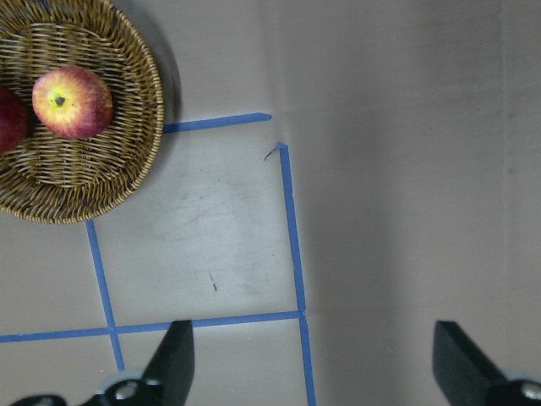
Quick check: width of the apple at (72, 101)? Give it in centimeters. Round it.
7 centimeters
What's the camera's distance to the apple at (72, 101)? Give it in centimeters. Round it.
35 centimeters
